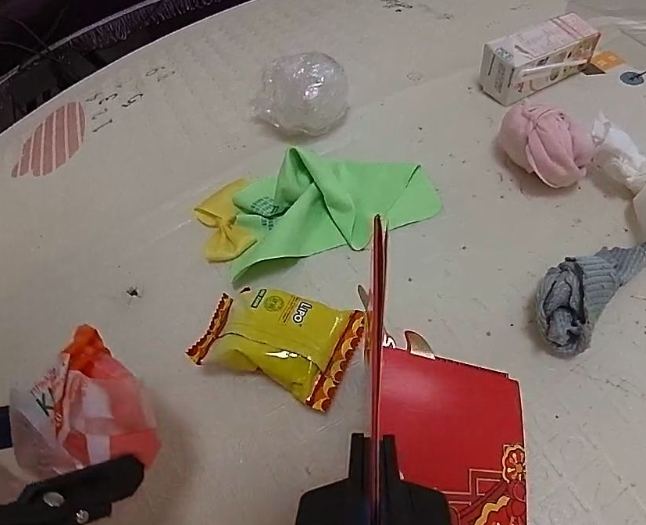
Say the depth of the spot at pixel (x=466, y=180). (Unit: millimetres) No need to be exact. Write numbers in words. Three hundred thirty-five millimetres
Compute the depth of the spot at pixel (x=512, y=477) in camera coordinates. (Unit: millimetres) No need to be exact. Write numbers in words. One hundred forty-eight millimetres
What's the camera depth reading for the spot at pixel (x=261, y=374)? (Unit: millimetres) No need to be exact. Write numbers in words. Two hundred seventy-two millimetres
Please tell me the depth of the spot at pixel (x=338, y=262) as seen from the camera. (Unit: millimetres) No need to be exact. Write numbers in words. Three hundred nine millimetres
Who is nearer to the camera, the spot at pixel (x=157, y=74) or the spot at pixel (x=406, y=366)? The spot at pixel (x=406, y=366)
